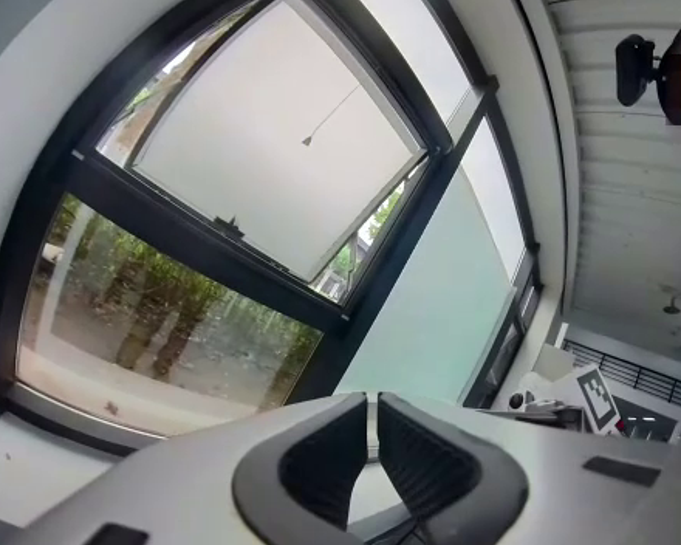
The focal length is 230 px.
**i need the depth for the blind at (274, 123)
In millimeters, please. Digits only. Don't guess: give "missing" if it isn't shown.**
719

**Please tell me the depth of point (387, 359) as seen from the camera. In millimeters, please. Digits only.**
1082

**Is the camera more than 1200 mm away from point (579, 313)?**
Yep

